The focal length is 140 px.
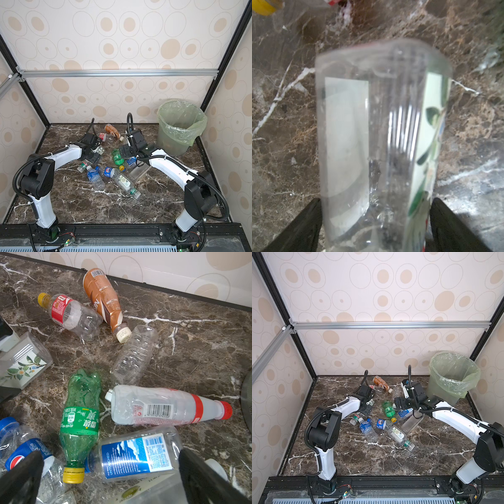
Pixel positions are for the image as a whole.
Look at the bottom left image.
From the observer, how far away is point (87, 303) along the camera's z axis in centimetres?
35.7

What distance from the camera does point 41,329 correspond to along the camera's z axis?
12.82 inches

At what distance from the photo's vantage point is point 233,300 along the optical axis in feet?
1.291

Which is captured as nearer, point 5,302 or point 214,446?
point 214,446

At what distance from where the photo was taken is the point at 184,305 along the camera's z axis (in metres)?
0.364

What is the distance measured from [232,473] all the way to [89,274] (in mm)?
445

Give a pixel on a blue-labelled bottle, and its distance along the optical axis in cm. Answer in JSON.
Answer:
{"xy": [136, 457], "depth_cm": 19.4}

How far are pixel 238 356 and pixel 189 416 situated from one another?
0.195m

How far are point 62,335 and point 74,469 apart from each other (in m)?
0.267

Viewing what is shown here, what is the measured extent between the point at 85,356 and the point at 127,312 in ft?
0.491

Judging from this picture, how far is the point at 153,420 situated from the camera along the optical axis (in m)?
0.228

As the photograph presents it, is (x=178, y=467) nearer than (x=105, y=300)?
Yes

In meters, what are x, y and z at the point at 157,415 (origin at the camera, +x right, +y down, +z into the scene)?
(0.047, 0.054, 0.223)

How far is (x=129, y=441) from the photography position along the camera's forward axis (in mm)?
202

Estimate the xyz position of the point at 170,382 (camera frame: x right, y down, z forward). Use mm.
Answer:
(89, 9, 300)

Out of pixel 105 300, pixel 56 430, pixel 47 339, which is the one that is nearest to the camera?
pixel 56 430

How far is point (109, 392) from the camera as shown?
258mm

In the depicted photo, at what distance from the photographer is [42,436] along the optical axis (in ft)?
0.833
